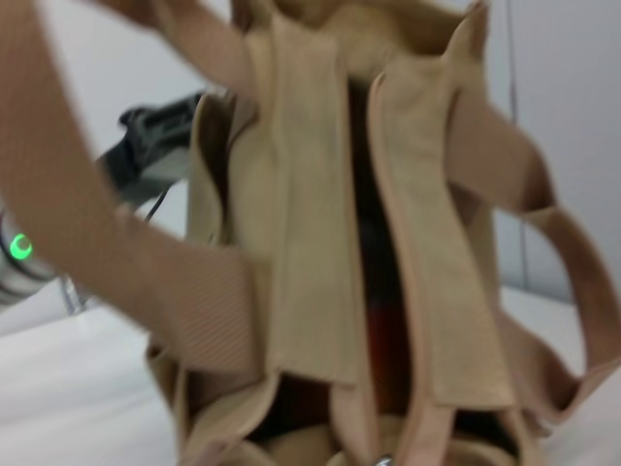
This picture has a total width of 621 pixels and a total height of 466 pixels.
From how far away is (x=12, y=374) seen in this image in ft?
2.272

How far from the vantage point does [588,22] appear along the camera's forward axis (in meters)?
0.500

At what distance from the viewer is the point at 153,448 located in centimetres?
50.6

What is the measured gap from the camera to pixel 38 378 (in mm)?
674

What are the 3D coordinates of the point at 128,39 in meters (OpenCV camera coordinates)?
(-0.250, -0.259, 0.788)

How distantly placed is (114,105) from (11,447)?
0.447 meters

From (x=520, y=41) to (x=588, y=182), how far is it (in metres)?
0.148

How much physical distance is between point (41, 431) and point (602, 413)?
19.19 inches

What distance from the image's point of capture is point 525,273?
0.698 meters

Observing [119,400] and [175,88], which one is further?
[175,88]

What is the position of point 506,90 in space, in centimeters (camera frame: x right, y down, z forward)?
(19.2, -14.6, 60.0)

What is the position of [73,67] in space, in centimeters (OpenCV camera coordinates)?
(-31.4, -21.5, 76.4)

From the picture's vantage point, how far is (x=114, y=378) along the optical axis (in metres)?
0.646

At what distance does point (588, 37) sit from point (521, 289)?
31.3cm

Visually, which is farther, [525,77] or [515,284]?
[515,284]

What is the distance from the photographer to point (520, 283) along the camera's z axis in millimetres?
711

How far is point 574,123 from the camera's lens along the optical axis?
0.546 metres

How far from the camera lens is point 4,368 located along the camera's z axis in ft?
2.327

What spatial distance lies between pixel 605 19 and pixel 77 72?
2.021 ft

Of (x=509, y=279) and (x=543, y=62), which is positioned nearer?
(x=543, y=62)

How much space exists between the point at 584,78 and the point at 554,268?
221 millimetres
